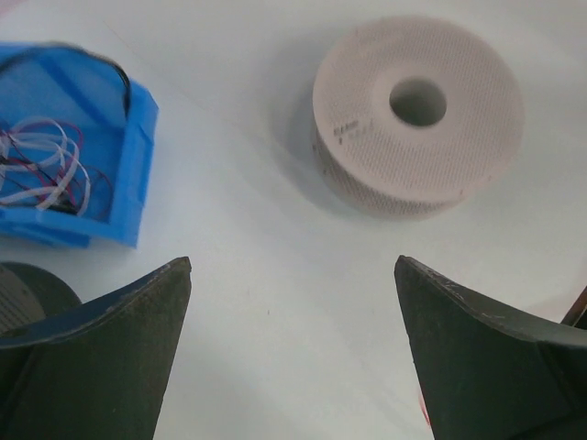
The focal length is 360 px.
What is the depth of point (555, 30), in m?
0.44
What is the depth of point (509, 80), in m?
0.34
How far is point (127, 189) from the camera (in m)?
0.32
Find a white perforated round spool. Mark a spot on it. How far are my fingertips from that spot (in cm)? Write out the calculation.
Where the fingertips would meet: at (290, 260), depth ≈ 14.9 cm
White perforated round spool: at (418, 107), depth ≈ 36.1 cm
Ahead = object depth - fingertip depth = 36.1 - 14.9 = 21.2 cm
Right of the fingertips ≈ 12.8 cm
Down from the fingertips ≈ -13.0 cm
Distance = √(ahead² + right² + down²) = √(21.2² + 12.8² + (-13.0)²) = 28.0 cm
